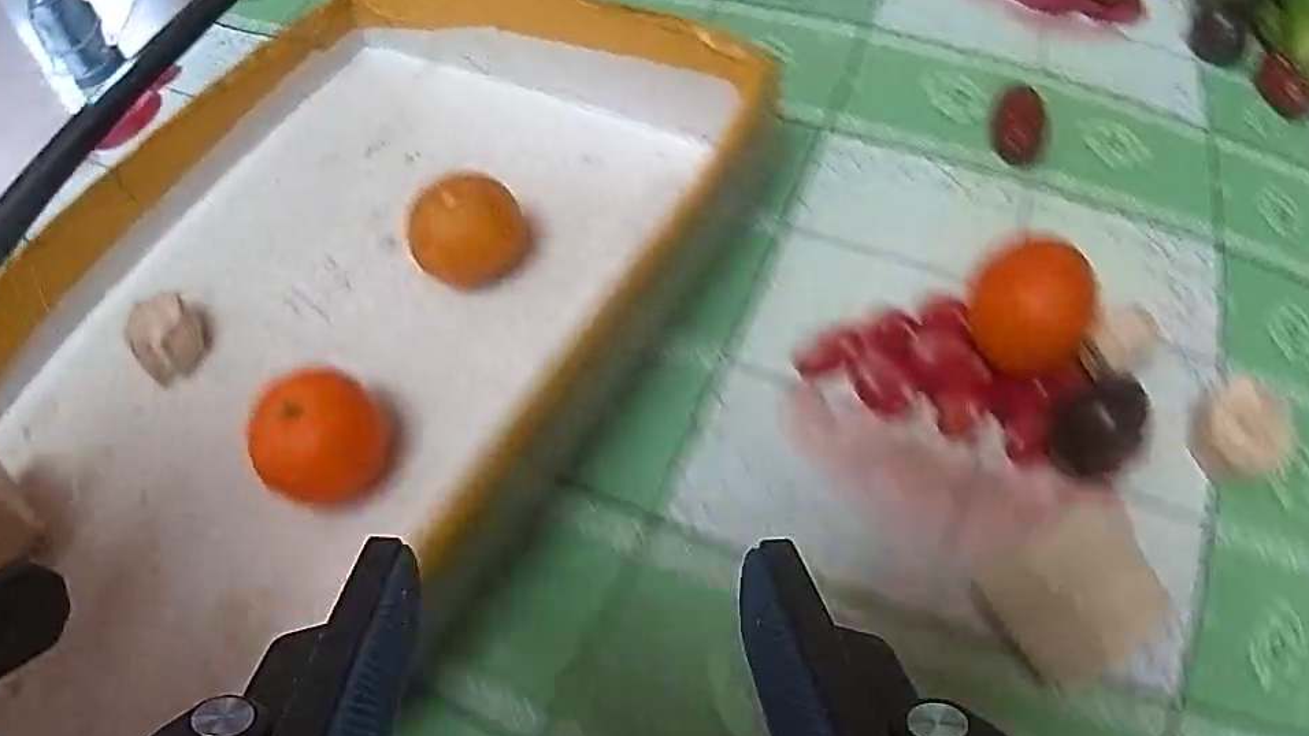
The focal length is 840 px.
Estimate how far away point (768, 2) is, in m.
0.299
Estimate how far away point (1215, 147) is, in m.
0.225
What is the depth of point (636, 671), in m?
0.172
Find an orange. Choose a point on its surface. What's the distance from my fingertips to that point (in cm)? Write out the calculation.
Where the fingertips would meet: at (576, 573), depth ≈ 12.9 cm
Orange: at (321, 438), depth ≈ 19.0 cm
Forward = object depth - fingertip depth = 19.0 - 12.9 = 6.1 cm
Right of the fingertips ≈ -5.9 cm
Down from the fingertips ≈ -1.4 cm
Straight-line distance = √(forward² + right² + down²) = √(6.1² + (-5.9)² + (-1.4)²) = 8.6 cm
